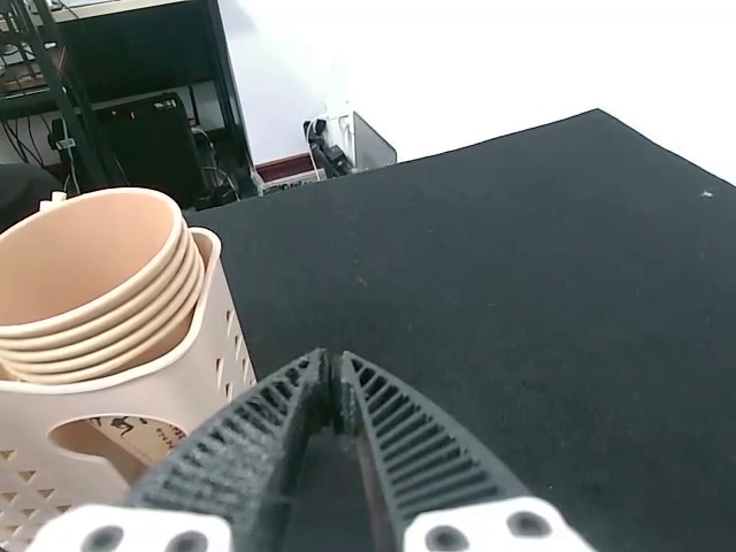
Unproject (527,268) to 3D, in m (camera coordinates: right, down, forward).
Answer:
(0.119, -0.006, 0.417)

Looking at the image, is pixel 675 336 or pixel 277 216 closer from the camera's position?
pixel 675 336

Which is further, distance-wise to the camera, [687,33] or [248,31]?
[248,31]

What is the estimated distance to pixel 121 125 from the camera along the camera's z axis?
4.771ft

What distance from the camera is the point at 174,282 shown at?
0.175 metres

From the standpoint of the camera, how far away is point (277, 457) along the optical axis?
0.318ft

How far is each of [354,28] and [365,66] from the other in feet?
0.286

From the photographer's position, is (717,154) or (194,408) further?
(717,154)

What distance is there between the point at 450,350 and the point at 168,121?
139.0 cm

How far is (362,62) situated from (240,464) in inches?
48.17

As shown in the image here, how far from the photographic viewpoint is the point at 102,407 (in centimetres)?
18.0

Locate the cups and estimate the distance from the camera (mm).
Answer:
[86, 289], 219 mm

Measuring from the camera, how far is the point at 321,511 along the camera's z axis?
0.287 metres

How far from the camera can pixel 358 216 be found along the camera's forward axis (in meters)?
0.484

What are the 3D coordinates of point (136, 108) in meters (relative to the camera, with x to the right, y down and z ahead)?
(-0.691, -0.476, 1.477)

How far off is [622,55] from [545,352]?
39.5 cm

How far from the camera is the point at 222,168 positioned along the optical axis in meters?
1.657

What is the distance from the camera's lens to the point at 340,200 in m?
0.504
